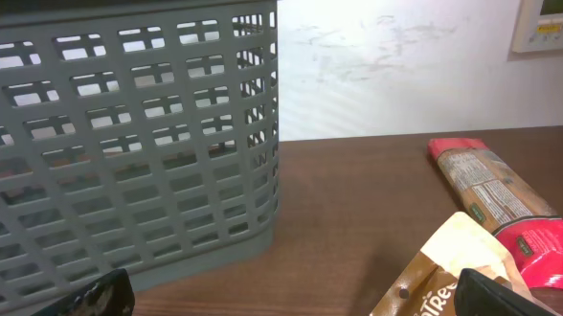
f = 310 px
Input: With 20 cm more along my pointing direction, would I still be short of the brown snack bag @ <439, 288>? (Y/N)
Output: N
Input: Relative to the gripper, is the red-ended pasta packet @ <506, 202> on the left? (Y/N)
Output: N
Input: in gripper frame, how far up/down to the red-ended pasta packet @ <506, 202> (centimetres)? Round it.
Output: Move 10 cm down.
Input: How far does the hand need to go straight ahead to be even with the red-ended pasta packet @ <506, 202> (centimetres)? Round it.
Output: Around 23 cm forward.
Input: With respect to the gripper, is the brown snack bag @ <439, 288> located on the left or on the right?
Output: Right, as far as I can tell.
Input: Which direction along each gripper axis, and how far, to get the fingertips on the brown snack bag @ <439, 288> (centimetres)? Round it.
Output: Move the gripper 10 cm right, 9 cm down and 9 cm forward.
